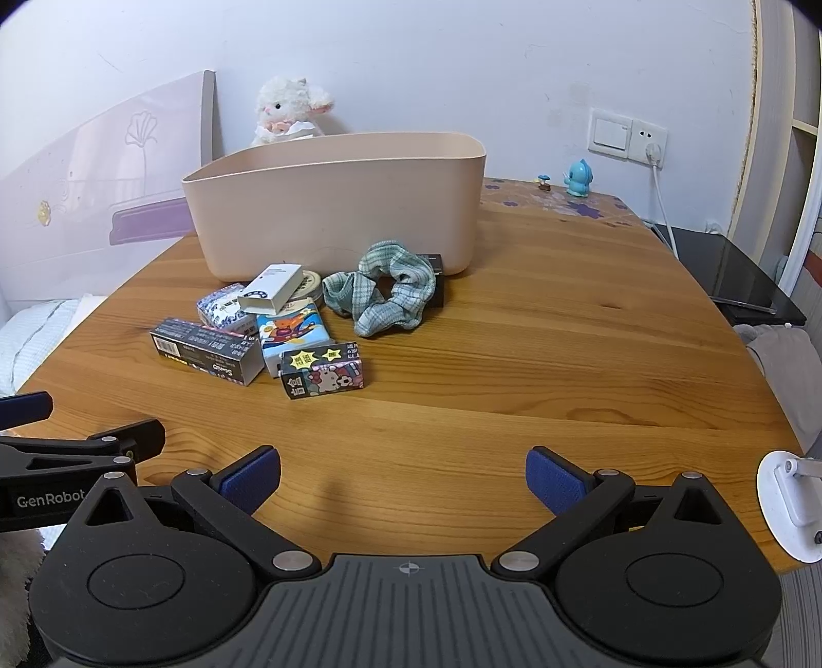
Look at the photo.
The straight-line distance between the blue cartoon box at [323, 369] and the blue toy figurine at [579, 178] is 621 mm.
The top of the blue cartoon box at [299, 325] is 23 mm above the tabletop.
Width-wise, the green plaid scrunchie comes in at 71 mm.
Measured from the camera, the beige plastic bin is 292 mm away.
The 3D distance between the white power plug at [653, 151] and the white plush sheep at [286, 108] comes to 703 mm.
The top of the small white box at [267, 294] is 38 mm above the tabletop.
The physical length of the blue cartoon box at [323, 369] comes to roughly 51 mm.
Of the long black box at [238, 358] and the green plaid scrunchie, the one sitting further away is the green plaid scrunchie.
